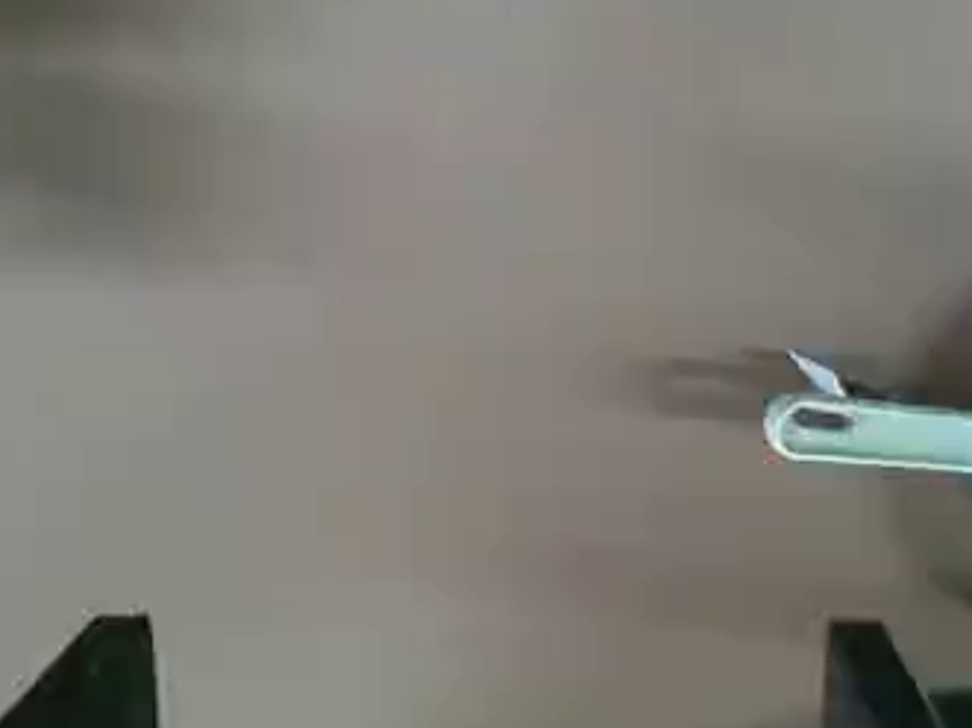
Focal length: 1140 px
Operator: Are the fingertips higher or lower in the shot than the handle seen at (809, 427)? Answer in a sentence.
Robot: The fingertips are lower in the shot.
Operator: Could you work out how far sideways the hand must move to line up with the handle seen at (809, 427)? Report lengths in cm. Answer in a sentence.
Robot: Lining my fingers up with the handle seen at (809, 427) takes a sideways move of 12.5 cm right.
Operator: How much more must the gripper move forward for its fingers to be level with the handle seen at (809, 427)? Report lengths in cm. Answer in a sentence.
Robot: The handle seen at (809, 427) lies ahead of the gripper tips, along the gripper axis, by 39.6 cm.
